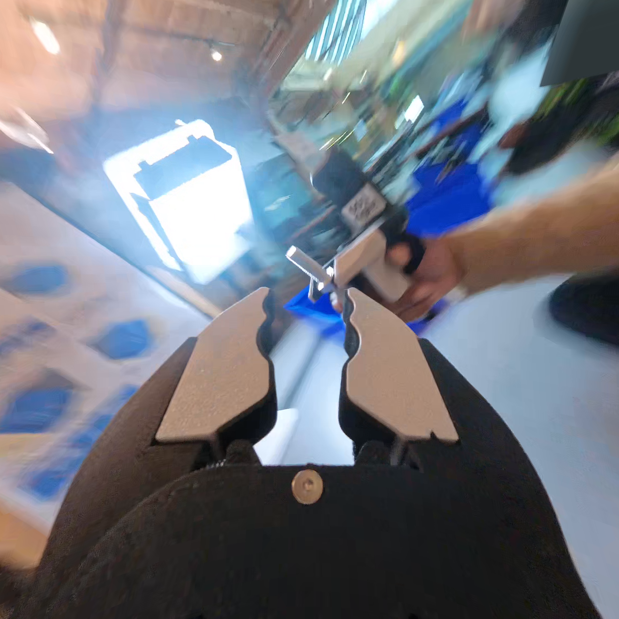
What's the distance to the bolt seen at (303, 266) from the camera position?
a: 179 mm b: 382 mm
a
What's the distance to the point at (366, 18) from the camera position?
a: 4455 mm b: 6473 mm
a
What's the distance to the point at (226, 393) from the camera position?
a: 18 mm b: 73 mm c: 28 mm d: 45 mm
b
